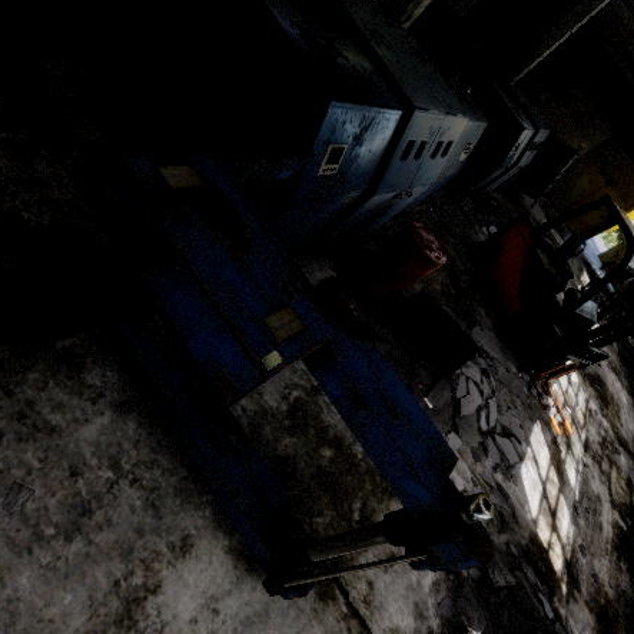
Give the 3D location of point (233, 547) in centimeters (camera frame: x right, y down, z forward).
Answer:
(-59, 162, 306)

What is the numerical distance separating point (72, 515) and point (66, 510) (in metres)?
0.05

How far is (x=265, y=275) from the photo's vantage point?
2.01 m

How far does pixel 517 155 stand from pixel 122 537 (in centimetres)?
1224

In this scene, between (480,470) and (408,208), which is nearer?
(480,470)

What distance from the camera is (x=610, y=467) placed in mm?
9297

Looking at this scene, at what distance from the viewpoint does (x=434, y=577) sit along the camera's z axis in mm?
4333

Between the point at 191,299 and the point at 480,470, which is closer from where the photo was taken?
the point at 191,299

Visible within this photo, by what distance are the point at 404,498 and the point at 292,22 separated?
3.53 metres

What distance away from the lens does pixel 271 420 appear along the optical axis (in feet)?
12.8

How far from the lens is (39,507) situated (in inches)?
92.9

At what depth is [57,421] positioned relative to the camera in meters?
2.66

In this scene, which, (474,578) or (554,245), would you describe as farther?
(554,245)

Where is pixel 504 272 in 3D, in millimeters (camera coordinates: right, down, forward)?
(3454, -798, 9112)

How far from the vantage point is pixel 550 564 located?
5.93 meters

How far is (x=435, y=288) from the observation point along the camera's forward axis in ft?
25.6

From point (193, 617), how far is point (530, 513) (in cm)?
510

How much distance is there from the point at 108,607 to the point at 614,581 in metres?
7.50

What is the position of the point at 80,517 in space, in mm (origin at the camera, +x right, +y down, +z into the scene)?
(-1389, 1177, 2481)

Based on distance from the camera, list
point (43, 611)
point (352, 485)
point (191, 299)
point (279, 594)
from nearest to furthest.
point (191, 299), point (43, 611), point (279, 594), point (352, 485)

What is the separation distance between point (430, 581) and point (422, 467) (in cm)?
274

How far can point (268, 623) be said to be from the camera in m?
2.96

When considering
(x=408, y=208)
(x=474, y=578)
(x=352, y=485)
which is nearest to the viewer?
(x=352, y=485)
